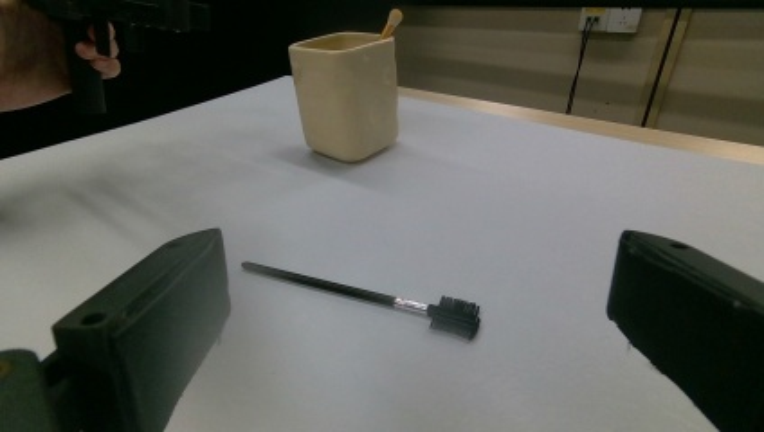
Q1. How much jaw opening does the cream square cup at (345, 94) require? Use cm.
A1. 9.6 centimeters

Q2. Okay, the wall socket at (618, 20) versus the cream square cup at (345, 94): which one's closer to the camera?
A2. I'd say the cream square cup.

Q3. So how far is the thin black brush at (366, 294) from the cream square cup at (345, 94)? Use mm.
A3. Straight line: 194 millimeters.

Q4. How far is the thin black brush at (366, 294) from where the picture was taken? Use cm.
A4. Roughly 23.9 centimeters.

